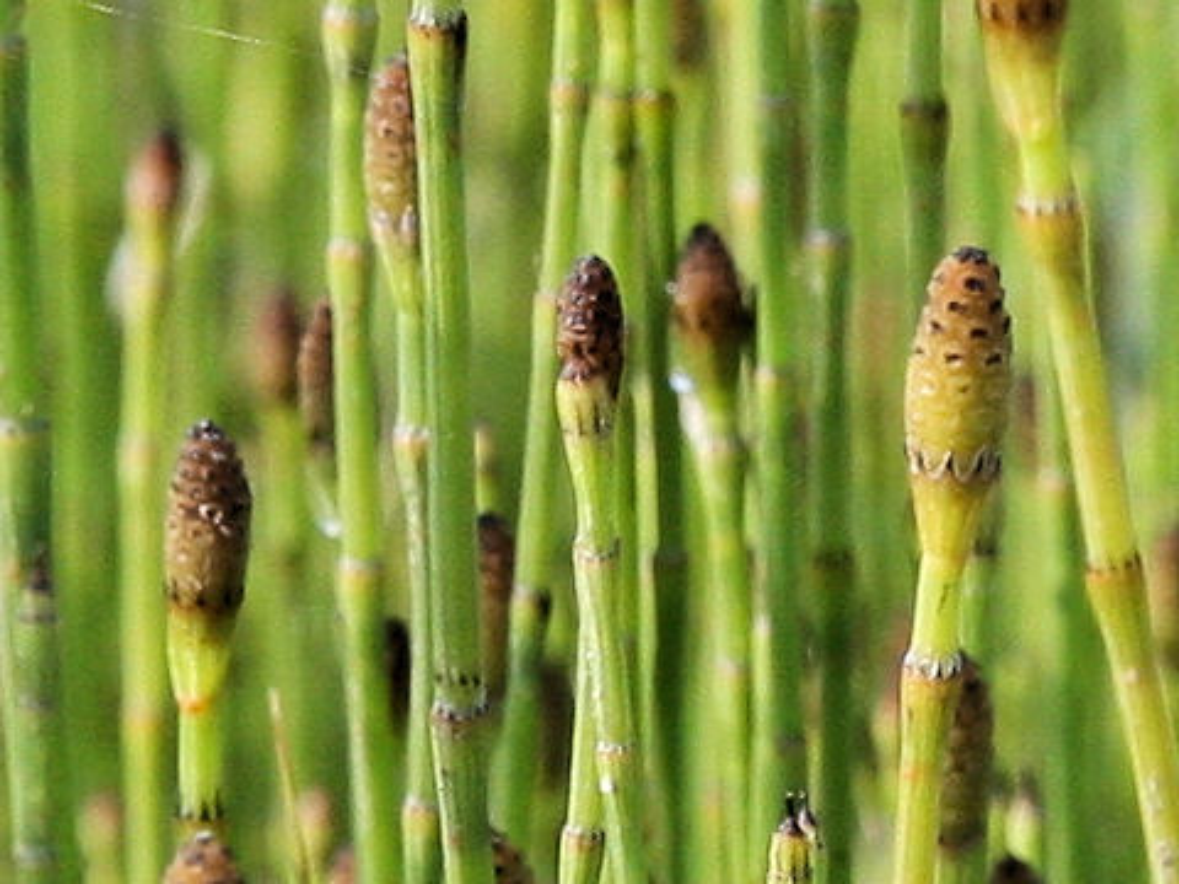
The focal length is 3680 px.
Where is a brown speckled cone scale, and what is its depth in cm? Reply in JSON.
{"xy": [959, 372], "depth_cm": 23.0}
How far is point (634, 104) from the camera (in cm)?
28.9
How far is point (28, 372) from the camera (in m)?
0.279
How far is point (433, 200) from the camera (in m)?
0.245
